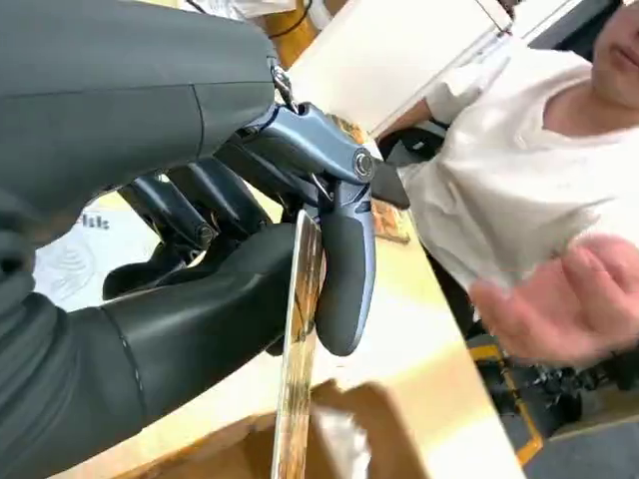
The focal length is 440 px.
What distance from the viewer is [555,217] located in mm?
652

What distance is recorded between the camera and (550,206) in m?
0.652

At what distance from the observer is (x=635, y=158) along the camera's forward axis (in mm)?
620

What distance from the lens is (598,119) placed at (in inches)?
24.95

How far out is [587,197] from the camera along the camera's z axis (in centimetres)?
63.2

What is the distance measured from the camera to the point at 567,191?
647 mm

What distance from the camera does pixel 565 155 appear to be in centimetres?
65.8

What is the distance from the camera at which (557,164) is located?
0.662 m

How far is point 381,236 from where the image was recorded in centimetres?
53.6
